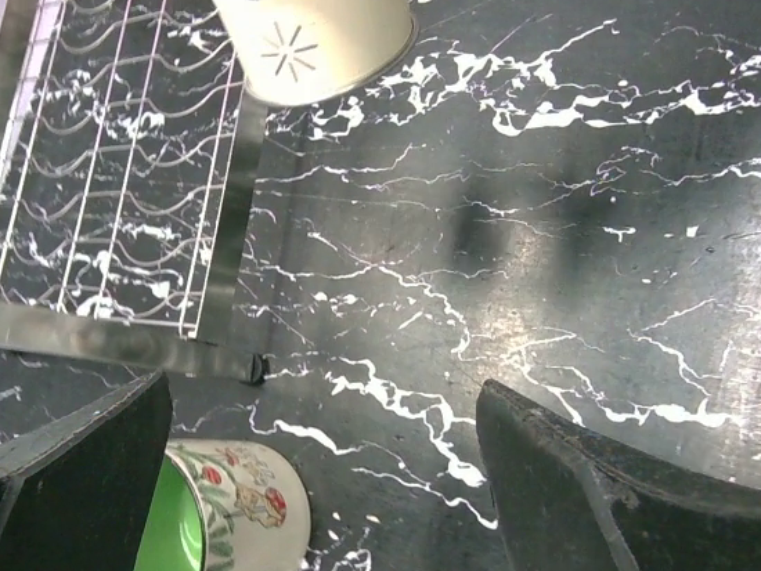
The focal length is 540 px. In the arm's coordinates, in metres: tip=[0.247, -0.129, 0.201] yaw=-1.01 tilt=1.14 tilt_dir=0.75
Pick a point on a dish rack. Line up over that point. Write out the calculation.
Dish rack: at (96, 235)
Where the gripper would land: (453, 427)
Offset right in the image ≈ -0.306 m
Offset up in the image ≈ 0.172 m
Image right, in the arm's axes = (cos(yaw), sin(yaw)) = (cos(-1.01), sin(-1.01)) = (0.532, -0.847)
Image up, in the arm's axes = (-sin(yaw), cos(yaw)) = (0.847, 0.532)
Move = offset right × image right + offset up × image up = -0.306 × (0.532, -0.847) + 0.172 × (0.847, 0.532) = (-0.017, 0.351) m
Target = tip + move = (0.247, -0.129) + (-0.017, 0.351) = (0.230, 0.222) m
Distance to move = √((-0.017)² + 0.351²) = 0.351 m
Already lined up (within 0.02 m)? 0.351 ≥ 0.02, so no
